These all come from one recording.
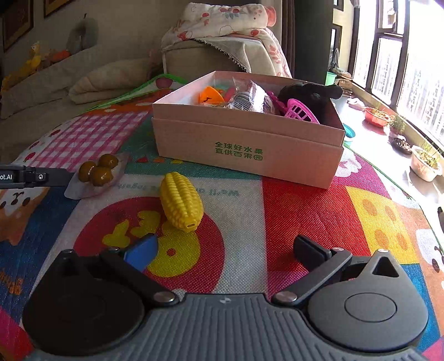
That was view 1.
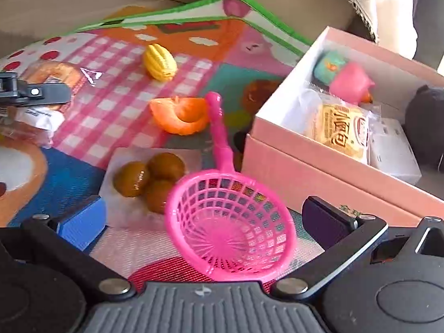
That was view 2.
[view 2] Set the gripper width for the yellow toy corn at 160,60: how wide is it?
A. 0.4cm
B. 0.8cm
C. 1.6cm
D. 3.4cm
D
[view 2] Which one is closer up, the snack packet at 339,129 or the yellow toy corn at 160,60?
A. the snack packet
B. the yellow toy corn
A
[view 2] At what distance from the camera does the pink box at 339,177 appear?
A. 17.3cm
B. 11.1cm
A
